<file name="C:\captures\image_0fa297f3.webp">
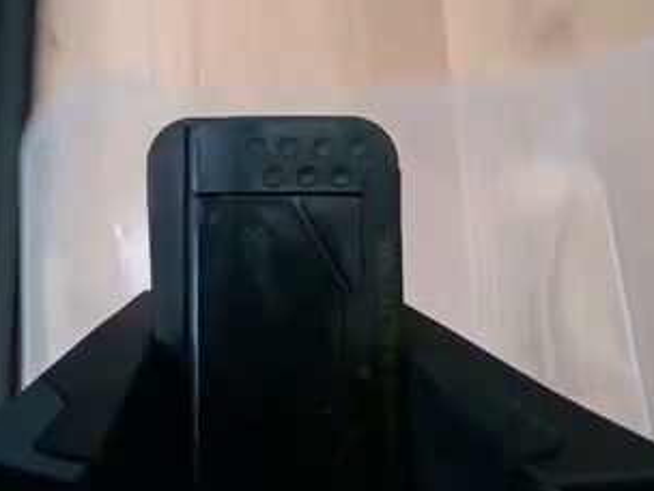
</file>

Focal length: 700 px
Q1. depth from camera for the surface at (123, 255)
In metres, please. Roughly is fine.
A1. 0.24

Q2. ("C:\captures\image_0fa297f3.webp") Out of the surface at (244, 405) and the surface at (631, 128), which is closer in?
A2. surface at (244, 405)

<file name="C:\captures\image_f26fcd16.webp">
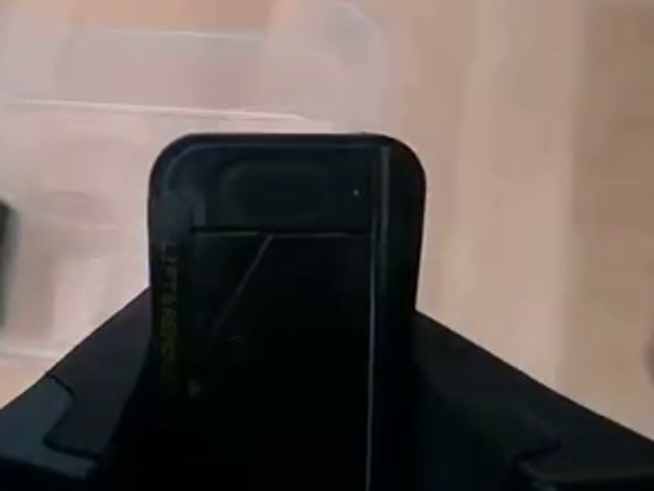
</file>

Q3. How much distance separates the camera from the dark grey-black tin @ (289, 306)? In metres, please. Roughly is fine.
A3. 0.08

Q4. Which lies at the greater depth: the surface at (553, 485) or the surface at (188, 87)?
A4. surface at (188, 87)

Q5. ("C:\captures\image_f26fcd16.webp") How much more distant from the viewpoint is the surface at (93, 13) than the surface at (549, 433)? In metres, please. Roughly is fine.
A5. 0.26

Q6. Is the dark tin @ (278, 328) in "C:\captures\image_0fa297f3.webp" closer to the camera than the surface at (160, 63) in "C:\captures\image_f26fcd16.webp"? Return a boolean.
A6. True

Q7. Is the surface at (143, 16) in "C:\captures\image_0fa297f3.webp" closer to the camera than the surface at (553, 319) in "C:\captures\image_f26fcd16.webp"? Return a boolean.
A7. True

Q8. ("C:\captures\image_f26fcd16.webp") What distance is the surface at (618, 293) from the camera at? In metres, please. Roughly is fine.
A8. 0.30

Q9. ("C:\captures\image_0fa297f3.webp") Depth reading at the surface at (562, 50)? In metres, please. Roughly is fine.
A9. 0.27

